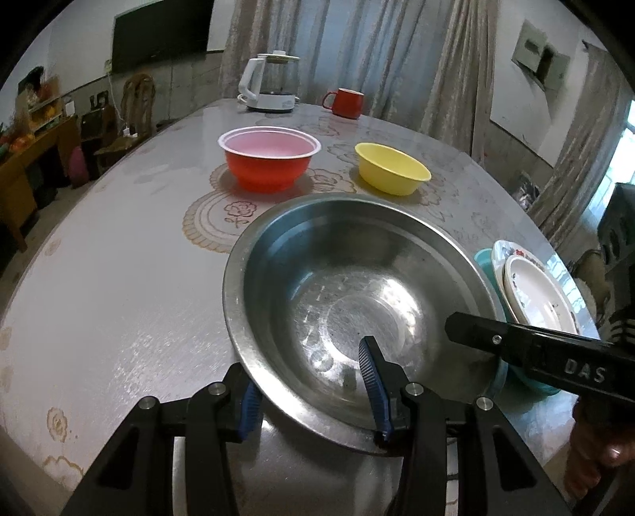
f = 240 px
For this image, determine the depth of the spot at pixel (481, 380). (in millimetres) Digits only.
106
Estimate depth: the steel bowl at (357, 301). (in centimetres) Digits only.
17.6
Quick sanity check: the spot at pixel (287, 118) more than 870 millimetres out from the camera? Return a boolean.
False
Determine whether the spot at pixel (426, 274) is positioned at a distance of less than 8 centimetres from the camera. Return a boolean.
False
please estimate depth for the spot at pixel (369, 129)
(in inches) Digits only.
22.0
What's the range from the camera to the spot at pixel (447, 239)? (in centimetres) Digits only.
16.9
